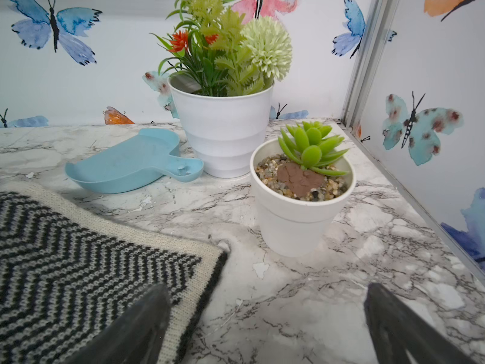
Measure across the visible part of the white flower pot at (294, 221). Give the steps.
Physical span ≈ 7.2 cm
Edge pixels: (252, 190), (339, 212)
Apparent span = √((339 - 252)² + (212 - 190)²) = 90 px
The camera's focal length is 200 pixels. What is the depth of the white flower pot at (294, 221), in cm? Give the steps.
Distance = focal length × physical span / apparent span = 200 × 7.2 / 90 = 16.0 cm
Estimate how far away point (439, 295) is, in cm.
18.9
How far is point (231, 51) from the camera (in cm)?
20.7
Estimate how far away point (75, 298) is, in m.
0.168
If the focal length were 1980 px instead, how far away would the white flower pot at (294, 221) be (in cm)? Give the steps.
Distance = focal length × physical span / apparent span = 1980 × 7.2 / 90 = 158.4 cm
